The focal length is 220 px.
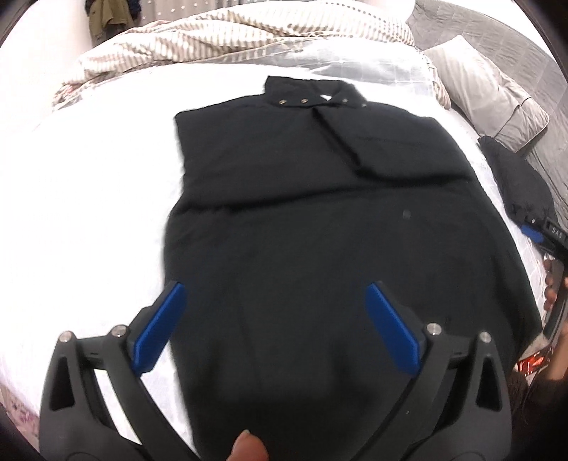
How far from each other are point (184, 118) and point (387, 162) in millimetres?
325

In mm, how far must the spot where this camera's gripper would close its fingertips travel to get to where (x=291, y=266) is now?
85

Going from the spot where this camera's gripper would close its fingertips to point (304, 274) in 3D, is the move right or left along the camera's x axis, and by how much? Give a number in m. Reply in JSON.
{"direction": "right", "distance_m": 0.028}

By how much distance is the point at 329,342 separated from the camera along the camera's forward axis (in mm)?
175

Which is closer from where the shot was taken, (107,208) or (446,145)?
(107,208)

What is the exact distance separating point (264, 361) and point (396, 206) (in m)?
0.25

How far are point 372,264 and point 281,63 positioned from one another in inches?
25.81

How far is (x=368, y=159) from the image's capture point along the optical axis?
274 millimetres

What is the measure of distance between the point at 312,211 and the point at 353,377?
0.614 ft

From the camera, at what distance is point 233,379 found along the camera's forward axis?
15.1 centimetres

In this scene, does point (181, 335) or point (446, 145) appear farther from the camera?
point (446, 145)

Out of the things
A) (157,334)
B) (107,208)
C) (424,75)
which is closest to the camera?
(157,334)

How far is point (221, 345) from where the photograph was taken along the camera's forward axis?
167 millimetres

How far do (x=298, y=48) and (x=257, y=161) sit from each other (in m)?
0.54

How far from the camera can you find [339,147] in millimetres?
296

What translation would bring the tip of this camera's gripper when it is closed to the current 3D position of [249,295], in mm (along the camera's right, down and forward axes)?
(-25, 32, 64)

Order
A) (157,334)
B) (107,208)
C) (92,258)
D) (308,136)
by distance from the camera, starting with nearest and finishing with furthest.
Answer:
1. (157,334)
2. (92,258)
3. (107,208)
4. (308,136)

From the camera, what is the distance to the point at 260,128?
0.32m

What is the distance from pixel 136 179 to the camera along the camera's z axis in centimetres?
27.1

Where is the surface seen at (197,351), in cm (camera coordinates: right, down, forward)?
(-7.0, 11.4, 16.1)

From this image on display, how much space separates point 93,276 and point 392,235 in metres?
0.36

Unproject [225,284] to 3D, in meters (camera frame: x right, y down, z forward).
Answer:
(-0.048, 0.057, 0.198)

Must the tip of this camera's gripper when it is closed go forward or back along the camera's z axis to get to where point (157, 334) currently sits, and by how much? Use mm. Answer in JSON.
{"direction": "back", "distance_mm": 57}

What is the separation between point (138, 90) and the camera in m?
0.46

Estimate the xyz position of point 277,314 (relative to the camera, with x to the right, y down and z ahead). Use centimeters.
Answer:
(0.1, 8.2, 18.7)

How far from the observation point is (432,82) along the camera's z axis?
0.53m
